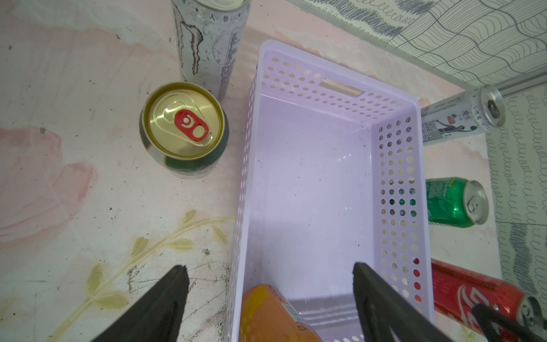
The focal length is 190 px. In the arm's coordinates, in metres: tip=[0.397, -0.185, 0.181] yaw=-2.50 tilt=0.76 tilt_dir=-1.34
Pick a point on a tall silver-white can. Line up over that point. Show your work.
Tall silver-white can: at (207, 44)
Spot straight below the gripper: (237, 247)
Offset right in the picture ~ -0.036 m
Offset up in the picture ~ 0.149 m
Picture right, in the arm's axes = (cos(yaw), sin(yaw)) = (cos(-2.50), sin(-2.50)) = (-0.801, -0.598)
Picture up, in the arm's axes = (-sin(yaw), cos(yaw)) = (0.598, -0.801)
Move = offset right * picture right + offset up * picture up = -0.036 * (-0.801, -0.598) + 0.149 * (0.598, -0.801) = (0.118, -0.098) m
New position = tip + move = (0.397, -0.185) + (0.118, -0.098) = (0.515, -0.283) m
Length of the move = sqrt(0.118**2 + (-0.098)**2) = 0.153 m
Lined up to begin with (within 0.02 m)? 0.153 >= 0.02, so no
